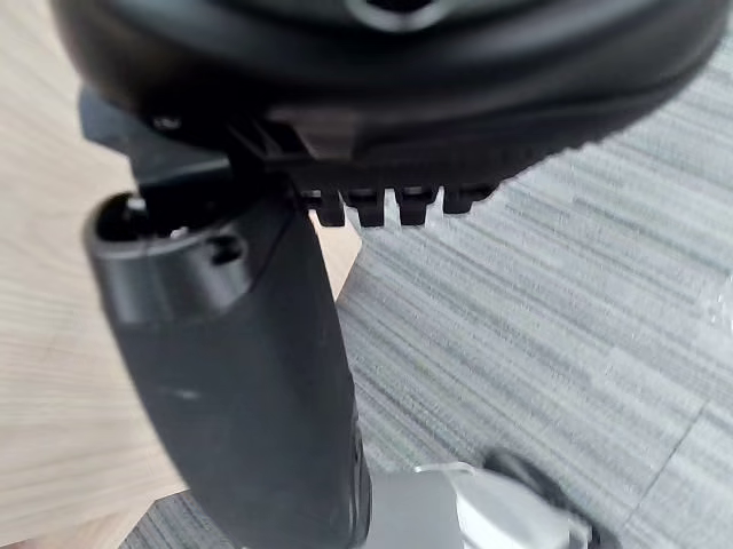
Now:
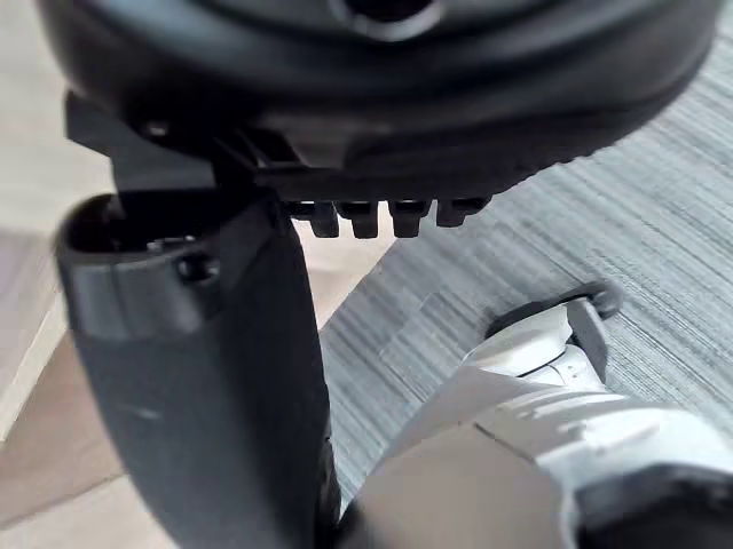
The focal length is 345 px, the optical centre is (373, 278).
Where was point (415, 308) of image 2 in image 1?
hidden
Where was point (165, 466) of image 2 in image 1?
moved
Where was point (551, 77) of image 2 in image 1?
on the gripper
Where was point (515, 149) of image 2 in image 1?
on the gripper
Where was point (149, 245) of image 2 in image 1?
on the gripper
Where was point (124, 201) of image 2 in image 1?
on the gripper
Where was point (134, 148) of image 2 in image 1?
on the gripper
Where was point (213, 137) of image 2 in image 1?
on the gripper
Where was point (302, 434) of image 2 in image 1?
on the gripper
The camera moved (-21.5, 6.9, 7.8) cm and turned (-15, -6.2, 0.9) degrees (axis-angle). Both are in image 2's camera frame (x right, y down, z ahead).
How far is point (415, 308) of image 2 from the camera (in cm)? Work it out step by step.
Match in image 1: hidden, so can't triangulate
Depth by eye ~ 63.5 cm
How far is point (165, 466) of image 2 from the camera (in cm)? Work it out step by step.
Match in image 1: it moved, so can't triangulate
Depth by eye ~ 5.2 cm
